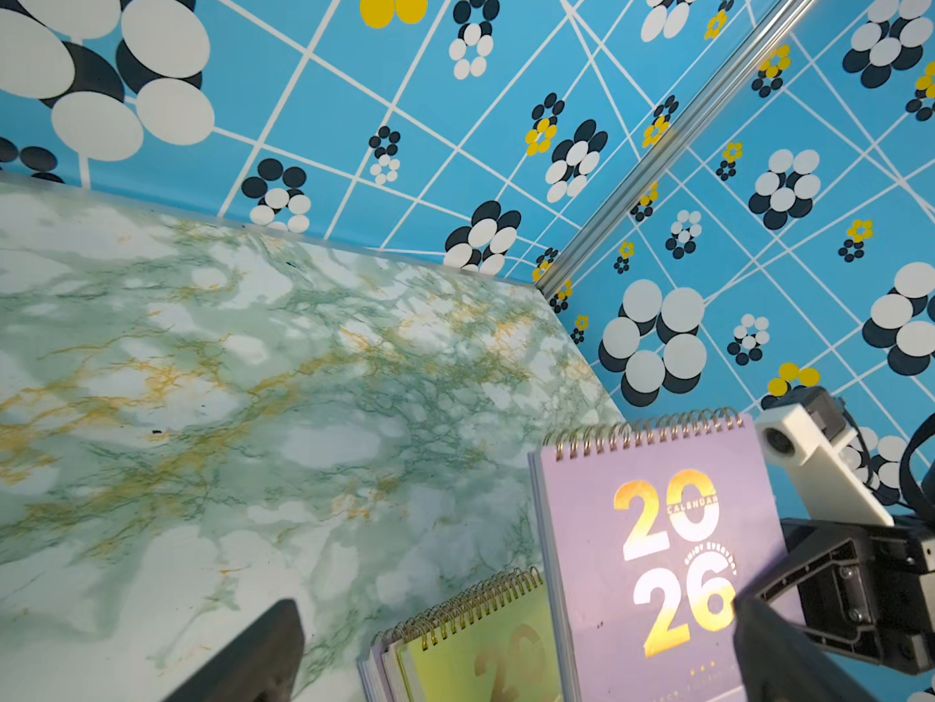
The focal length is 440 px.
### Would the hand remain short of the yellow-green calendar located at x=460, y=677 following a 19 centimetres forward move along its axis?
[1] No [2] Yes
1

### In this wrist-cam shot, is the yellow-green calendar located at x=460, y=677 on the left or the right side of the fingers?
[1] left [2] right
1

